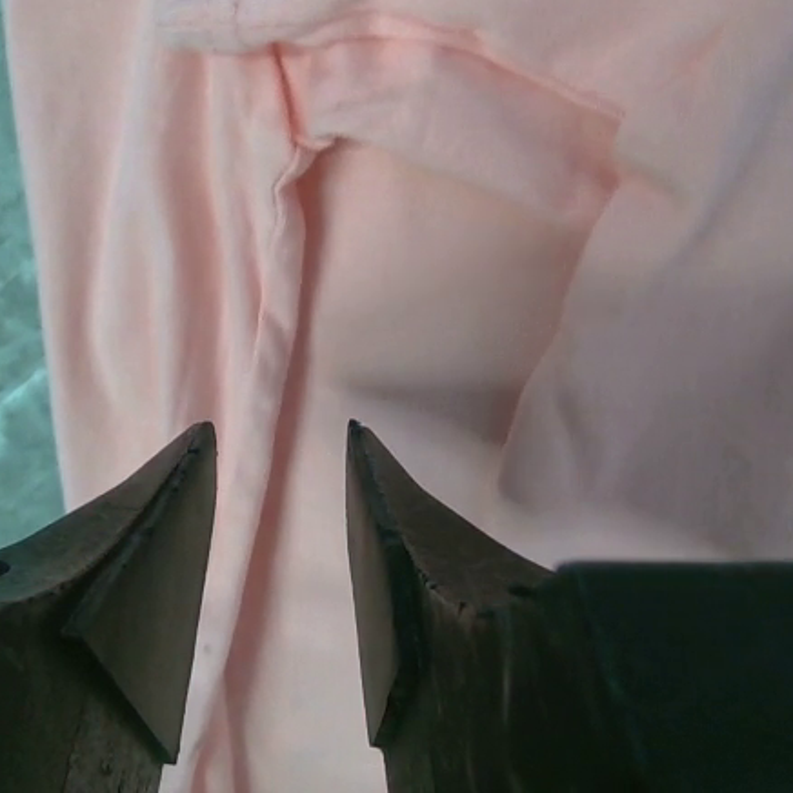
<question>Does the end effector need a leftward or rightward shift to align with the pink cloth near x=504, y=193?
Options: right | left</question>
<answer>right</answer>
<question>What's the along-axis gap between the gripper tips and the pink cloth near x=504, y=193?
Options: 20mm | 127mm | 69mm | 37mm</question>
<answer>20mm</answer>
